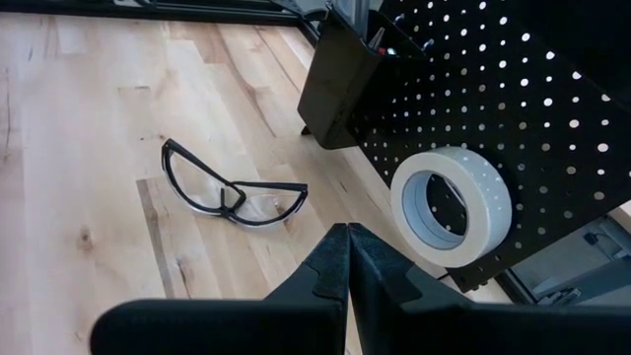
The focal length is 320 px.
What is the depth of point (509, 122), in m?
0.276
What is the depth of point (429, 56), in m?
0.325
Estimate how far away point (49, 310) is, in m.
0.243
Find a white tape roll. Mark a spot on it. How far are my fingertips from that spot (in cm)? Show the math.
Where the fingertips would meet: pixel (348, 232), depth ≈ 10.9 cm
White tape roll: pixel (452, 250), depth ≈ 30.2 cm
Ahead = object depth - fingertip depth = 30.2 - 10.9 = 19.3 cm
Right of the fingertips ≈ 11.7 cm
Down from the fingertips ≈ 5.0 cm
Distance = sqrt(ahead^2 + right^2 + down^2) = sqrt(19.3^2 + 11.7^2 + 5.0^2) = 23.1 cm
